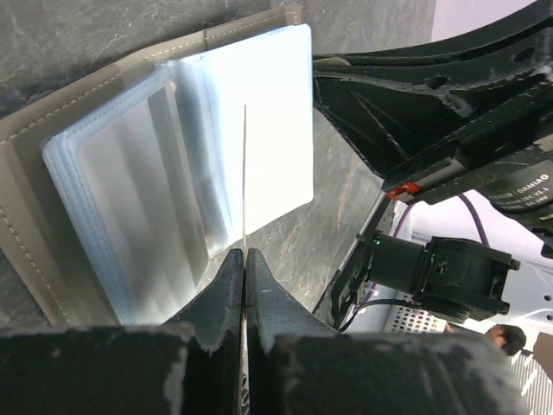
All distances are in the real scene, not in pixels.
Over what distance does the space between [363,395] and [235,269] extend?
0.283 feet

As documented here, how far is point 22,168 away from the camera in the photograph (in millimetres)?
92

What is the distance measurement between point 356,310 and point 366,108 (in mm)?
369

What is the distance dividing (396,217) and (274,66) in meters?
0.467

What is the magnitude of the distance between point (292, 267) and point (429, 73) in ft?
0.562

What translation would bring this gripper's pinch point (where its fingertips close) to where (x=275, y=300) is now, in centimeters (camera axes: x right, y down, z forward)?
(1.2, 0.3, -5.8)

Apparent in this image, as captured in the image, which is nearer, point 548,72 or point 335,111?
point 548,72

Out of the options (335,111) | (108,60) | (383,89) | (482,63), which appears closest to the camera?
(108,60)

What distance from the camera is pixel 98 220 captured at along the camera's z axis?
99 millimetres

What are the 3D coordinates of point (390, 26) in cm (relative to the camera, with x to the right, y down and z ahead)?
(11.0, -17.5, 36.8)

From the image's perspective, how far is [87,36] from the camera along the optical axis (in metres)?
0.110

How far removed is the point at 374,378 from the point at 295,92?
0.151 metres

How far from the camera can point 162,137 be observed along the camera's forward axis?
0.125 metres

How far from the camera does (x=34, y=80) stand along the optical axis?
3.91 inches

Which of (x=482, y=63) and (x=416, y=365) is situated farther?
(x=482, y=63)

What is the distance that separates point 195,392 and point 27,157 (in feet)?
0.281

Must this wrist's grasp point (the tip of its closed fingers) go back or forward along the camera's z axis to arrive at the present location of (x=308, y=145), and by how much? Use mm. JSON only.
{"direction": "forward", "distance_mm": 37}

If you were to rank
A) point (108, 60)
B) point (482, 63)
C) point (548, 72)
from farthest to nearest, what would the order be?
1. point (482, 63)
2. point (548, 72)
3. point (108, 60)

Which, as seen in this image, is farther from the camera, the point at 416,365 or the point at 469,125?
the point at 469,125

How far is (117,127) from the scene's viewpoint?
10.4 centimetres

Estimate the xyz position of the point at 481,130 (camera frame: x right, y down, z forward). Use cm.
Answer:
(9.1, -3.4, 17.2)

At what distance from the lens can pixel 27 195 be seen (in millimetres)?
94

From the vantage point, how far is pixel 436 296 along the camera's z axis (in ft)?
1.348

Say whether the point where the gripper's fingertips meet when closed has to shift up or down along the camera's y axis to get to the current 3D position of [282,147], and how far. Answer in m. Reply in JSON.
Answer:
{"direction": "up", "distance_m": 0.047}

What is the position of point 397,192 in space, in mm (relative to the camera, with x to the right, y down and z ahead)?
(68, -8, 215)

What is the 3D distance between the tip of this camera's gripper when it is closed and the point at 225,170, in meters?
0.036

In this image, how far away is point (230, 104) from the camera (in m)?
0.147
